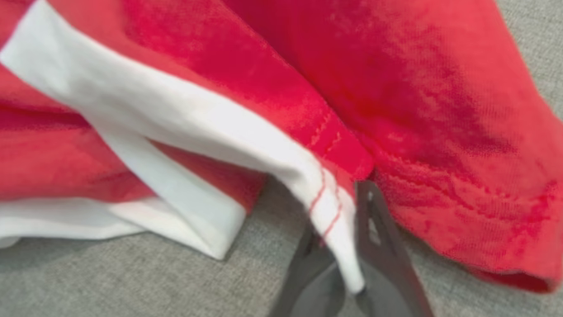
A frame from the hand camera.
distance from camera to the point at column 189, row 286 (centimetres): 12
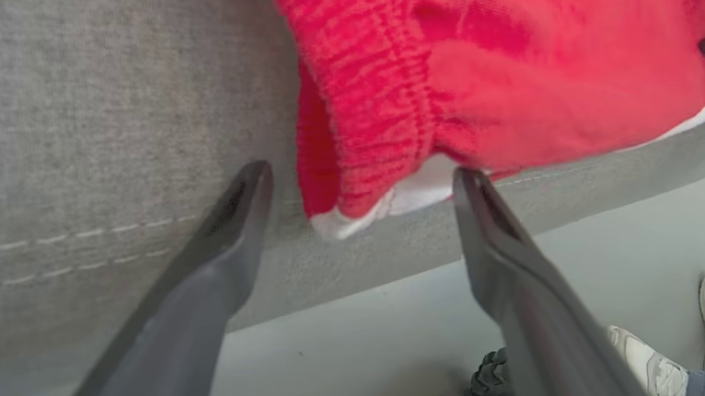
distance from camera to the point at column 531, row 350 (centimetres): 7
